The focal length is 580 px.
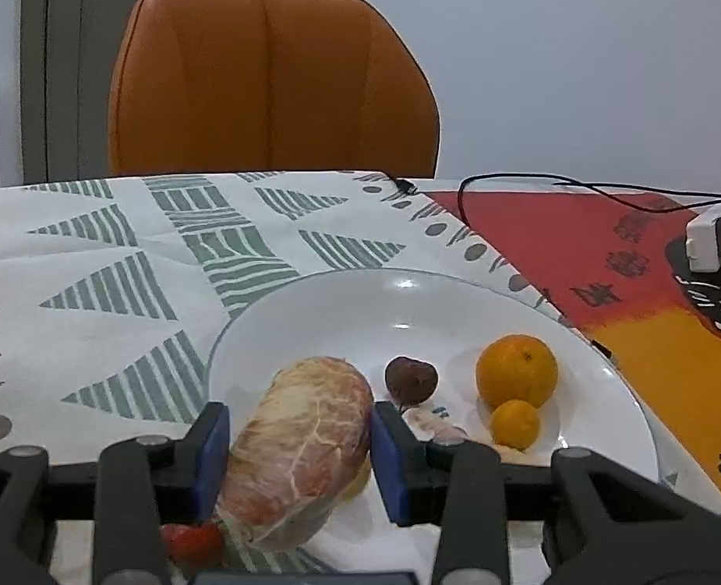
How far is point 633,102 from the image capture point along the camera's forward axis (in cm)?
82.6

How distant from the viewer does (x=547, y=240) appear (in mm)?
526

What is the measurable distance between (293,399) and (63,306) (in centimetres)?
21.0

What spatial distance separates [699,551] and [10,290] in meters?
0.341

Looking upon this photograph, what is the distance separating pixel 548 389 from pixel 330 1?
0.688 meters

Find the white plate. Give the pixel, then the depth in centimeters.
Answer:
(369, 304), 31.3 centimeters

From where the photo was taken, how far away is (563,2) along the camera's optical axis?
35.50 inches

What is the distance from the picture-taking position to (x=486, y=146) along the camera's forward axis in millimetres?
1150

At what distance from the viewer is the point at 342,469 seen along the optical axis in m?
0.133

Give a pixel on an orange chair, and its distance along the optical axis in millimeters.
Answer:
(270,86), 745 millimeters

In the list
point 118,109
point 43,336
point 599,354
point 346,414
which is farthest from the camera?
point 118,109

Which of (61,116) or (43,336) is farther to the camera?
(61,116)

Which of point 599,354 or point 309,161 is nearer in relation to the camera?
point 599,354

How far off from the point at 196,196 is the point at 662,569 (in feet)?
1.426

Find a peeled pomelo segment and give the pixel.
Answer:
(293, 452)

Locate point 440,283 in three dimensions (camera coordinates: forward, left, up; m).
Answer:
(0.326, -0.045, 0.005)

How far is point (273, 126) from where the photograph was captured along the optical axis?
0.764 meters

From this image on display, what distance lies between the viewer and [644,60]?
790 mm

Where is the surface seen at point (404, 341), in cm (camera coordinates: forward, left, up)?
(31.4, -2.4, -2.7)

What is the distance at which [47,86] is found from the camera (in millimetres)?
1345
